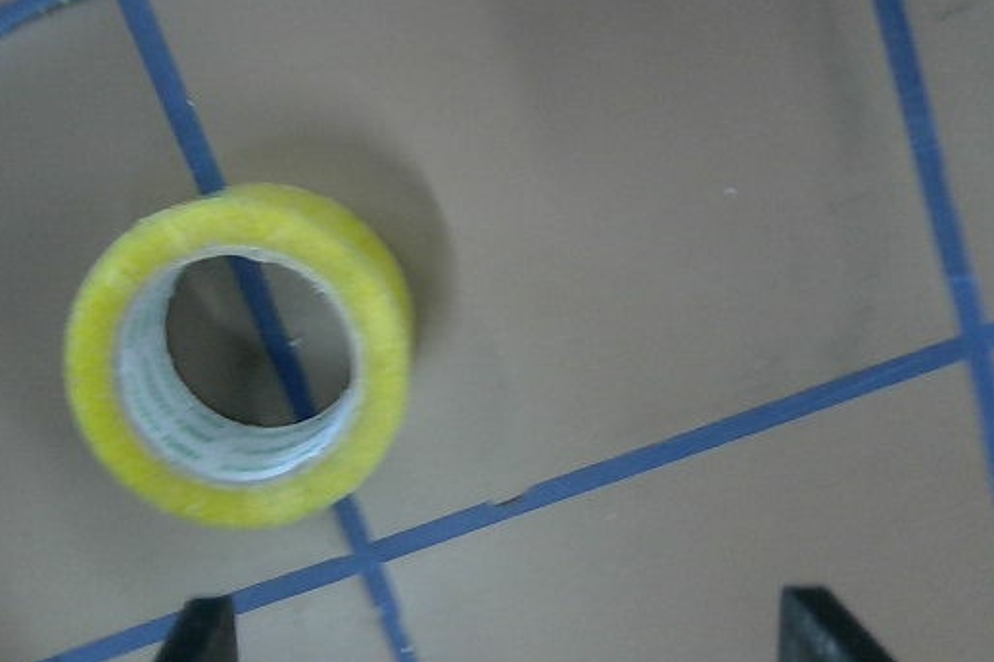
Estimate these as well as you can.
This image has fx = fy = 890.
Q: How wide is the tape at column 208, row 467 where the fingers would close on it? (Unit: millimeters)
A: 110
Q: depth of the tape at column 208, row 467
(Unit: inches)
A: 12.0
